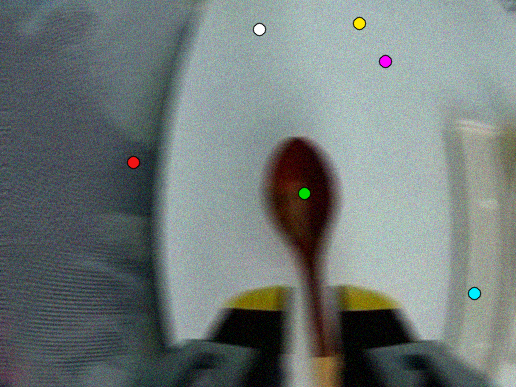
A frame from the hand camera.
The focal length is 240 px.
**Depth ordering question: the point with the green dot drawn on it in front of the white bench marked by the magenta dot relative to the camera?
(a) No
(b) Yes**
b

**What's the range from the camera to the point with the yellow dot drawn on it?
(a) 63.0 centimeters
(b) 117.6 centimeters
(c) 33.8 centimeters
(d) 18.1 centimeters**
d

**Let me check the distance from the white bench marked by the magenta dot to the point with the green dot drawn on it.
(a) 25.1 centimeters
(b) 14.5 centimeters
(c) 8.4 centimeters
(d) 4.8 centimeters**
b

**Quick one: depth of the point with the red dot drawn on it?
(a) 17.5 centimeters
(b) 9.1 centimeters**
a

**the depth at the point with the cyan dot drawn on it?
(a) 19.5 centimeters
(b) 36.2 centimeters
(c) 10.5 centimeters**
c

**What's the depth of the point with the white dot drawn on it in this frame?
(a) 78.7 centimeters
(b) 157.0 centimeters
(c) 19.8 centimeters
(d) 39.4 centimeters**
c

